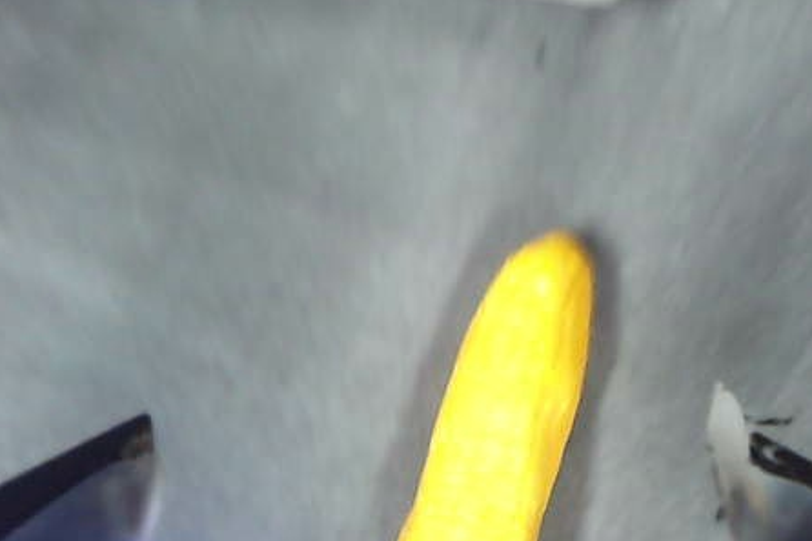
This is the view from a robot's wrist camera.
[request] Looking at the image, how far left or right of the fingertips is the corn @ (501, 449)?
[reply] 1.8 cm right
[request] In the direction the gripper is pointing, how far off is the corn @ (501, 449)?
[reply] about 9.0 cm
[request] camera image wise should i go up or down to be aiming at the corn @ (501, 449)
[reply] down
